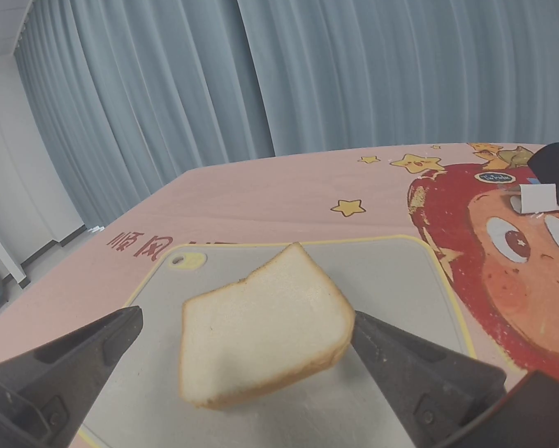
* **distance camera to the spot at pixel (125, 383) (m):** 0.099
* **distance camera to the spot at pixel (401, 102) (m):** 0.701
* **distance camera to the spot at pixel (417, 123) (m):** 0.722
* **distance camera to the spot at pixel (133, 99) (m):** 0.988
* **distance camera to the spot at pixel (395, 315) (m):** 0.121
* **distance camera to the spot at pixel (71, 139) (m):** 1.369
